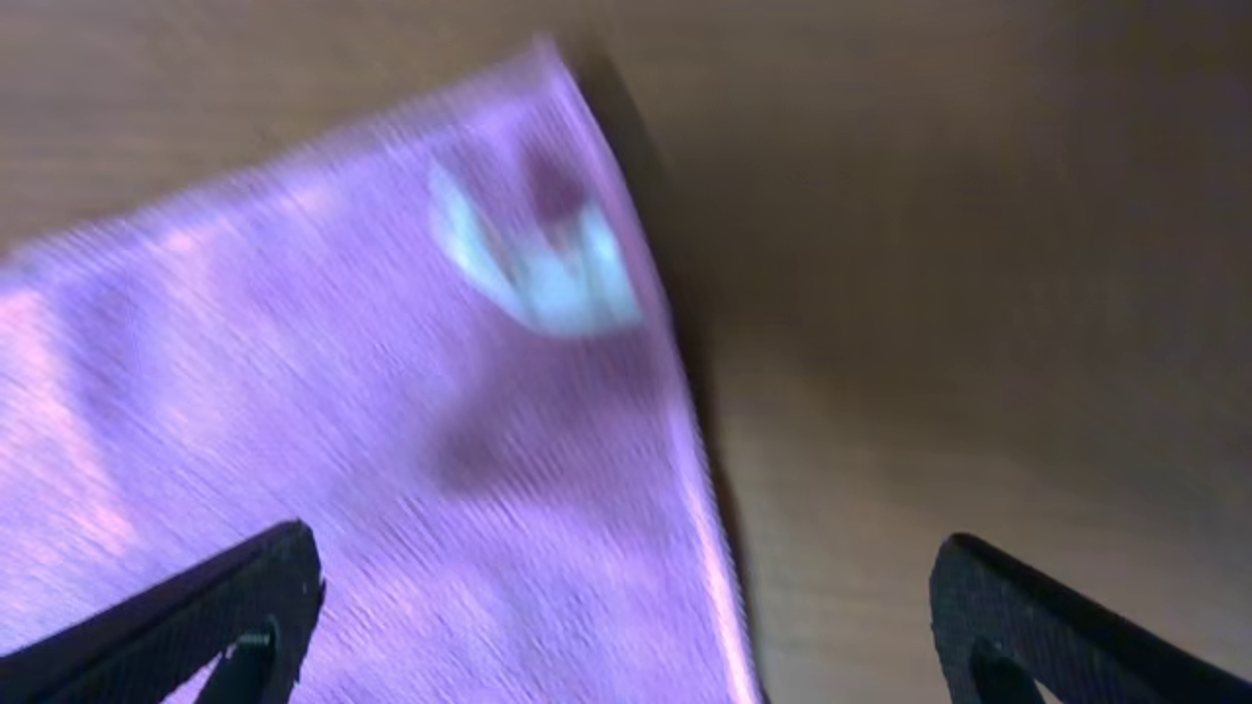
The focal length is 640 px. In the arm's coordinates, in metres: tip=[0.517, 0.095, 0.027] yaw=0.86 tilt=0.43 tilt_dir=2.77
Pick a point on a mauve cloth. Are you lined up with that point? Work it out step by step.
Mauve cloth: pixel (267, 370)
Spot straight below the gripper: (640, 528)
Gap right in the image ≈ -0.082 m
Gap up in the image ≈ 0.028 m
Image right, in the arm's axes = (cos(yaw), sin(yaw)) = (cos(0.86), sin(0.86)) = (0.652, 0.758)
Image up, in the arm's axes = (-sin(yaw), cos(yaw)) = (-0.758, 0.652)
Move = gap right × image right + gap up × image up = -0.082 × (0.652, 0.758) + 0.028 × (-0.758, 0.652) = (-0.075, -0.044) m
New position = tip + move = (0.517, 0.095) + (-0.075, -0.044) = (0.442, 0.051) m
Length of the move = √((-0.075)² + (-0.044)²) = 0.087 m
Lined up (within 0.02 m)? 0.087 ≥ 0.02, so no
